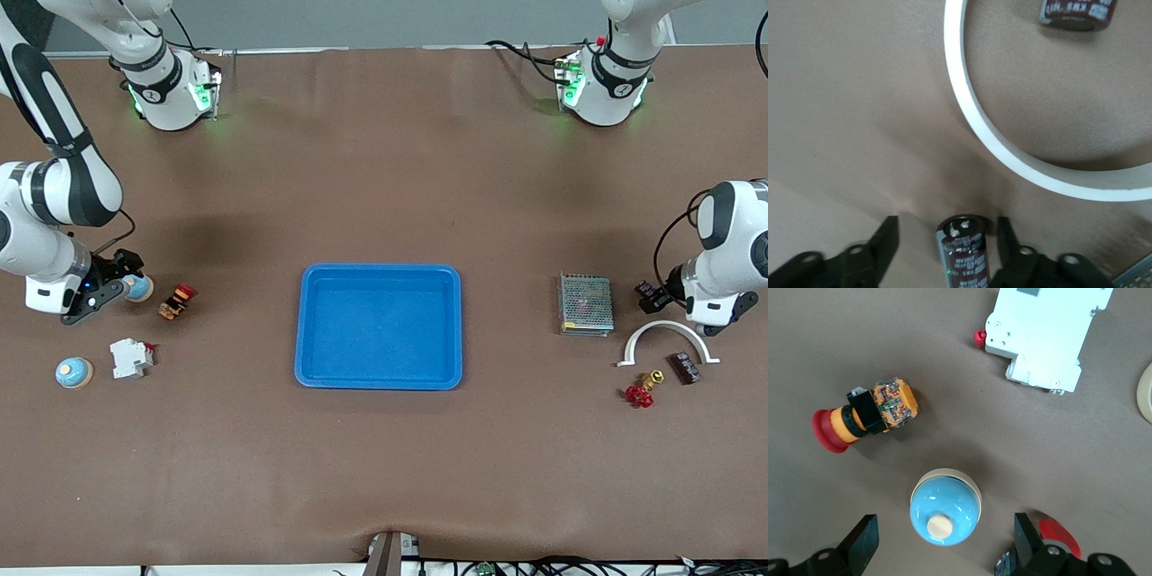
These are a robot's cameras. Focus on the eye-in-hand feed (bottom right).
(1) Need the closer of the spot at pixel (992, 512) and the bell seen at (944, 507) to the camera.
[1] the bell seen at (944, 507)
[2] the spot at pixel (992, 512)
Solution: [1]
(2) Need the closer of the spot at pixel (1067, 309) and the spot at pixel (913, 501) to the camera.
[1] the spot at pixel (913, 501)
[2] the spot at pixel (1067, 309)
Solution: [2]
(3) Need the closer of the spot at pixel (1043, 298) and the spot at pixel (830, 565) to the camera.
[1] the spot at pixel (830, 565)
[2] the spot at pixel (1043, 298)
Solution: [1]
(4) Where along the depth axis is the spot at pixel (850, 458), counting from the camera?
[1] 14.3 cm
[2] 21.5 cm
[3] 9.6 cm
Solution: [2]
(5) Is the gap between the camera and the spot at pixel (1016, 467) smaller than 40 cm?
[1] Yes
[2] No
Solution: [1]
